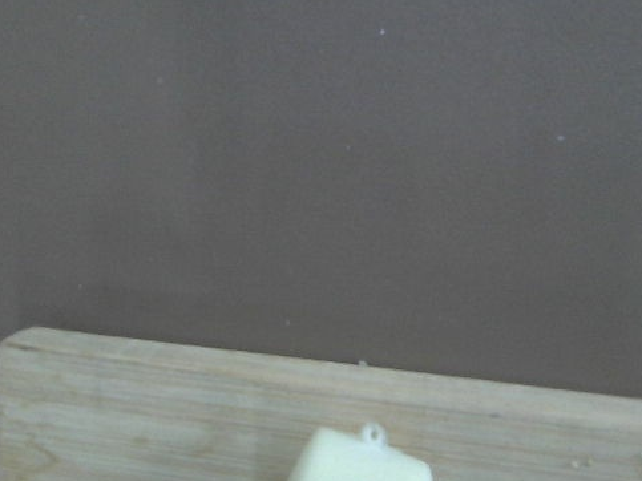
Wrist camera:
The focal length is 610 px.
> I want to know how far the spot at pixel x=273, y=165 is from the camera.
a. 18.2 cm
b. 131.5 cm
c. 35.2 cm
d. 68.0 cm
a
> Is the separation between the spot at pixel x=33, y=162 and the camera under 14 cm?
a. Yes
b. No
b
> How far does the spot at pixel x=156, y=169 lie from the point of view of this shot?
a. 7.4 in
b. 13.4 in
a
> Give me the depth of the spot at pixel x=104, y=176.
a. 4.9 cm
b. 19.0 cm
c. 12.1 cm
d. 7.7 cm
b
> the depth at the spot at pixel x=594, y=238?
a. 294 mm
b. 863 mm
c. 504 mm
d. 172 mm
d
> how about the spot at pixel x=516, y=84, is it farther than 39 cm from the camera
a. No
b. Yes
a
